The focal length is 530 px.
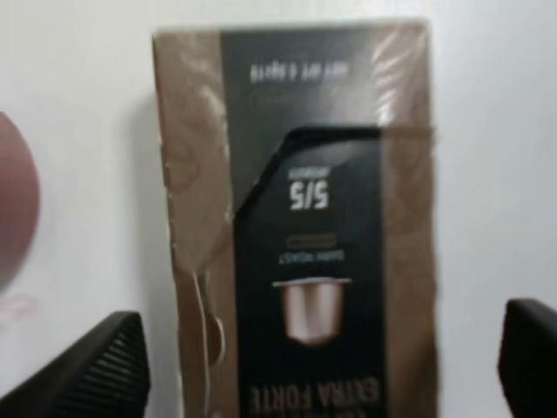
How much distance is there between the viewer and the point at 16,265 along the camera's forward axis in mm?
152

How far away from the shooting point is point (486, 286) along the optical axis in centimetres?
16.9

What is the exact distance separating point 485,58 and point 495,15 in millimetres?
14

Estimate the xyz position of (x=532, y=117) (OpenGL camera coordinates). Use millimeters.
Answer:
(81, 28, -169)

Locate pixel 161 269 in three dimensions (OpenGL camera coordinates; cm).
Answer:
(-3.4, -1.9, -15.7)

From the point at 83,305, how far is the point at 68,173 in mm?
38

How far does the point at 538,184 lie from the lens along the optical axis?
17.0 centimetres

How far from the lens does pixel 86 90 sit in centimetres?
15.5

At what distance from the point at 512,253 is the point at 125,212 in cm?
12.0

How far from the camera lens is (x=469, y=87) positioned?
0.168m

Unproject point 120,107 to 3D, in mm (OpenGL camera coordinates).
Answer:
(-46, 29, -156)

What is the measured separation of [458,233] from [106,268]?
108 millimetres

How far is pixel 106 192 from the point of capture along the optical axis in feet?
0.510

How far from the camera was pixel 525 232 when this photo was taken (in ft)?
0.556

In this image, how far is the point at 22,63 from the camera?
15.4cm

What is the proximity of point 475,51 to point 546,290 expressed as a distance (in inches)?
3.11

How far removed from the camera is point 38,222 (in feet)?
0.502

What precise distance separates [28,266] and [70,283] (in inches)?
0.49
